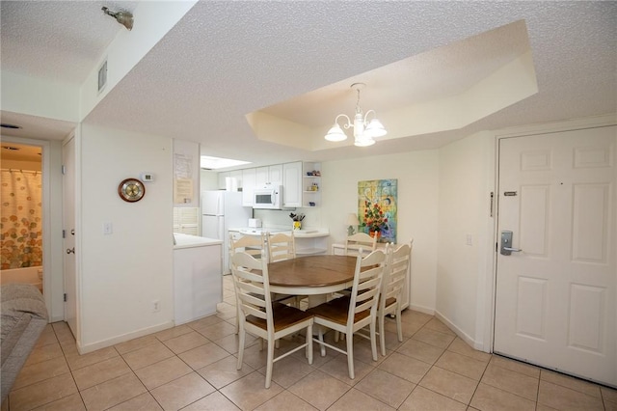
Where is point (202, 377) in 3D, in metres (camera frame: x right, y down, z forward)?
(-0.84, 1.37, 2.20)

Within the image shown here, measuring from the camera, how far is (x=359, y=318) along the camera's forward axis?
234 centimetres

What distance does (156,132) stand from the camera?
288 cm

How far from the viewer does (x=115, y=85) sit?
173cm

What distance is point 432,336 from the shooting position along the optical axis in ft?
9.64

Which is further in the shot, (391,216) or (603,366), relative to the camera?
(391,216)

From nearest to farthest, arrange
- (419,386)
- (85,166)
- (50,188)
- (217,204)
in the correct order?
1. (419,386)
2. (85,166)
3. (50,188)
4. (217,204)

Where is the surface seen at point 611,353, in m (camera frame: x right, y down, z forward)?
(2.33, 1.14, 2.13)

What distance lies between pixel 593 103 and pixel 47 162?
203 inches

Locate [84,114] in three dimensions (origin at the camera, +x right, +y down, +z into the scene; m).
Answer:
(-1.92, -0.78, 2.37)

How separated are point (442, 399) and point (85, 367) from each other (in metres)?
2.87

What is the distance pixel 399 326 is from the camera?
109 inches

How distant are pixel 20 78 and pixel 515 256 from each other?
174 inches

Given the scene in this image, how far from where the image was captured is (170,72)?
156 centimetres

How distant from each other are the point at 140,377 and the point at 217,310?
4.52 ft

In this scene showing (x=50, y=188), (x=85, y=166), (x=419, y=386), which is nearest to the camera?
(x=419, y=386)

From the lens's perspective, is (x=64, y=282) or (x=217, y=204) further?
(x=217, y=204)

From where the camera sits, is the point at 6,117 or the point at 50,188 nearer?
the point at 6,117

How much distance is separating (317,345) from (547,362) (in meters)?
1.99

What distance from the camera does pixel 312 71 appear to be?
1.55m

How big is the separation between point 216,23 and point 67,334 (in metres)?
3.50

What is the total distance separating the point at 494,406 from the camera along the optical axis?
6.27 feet

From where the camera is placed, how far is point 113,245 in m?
2.72
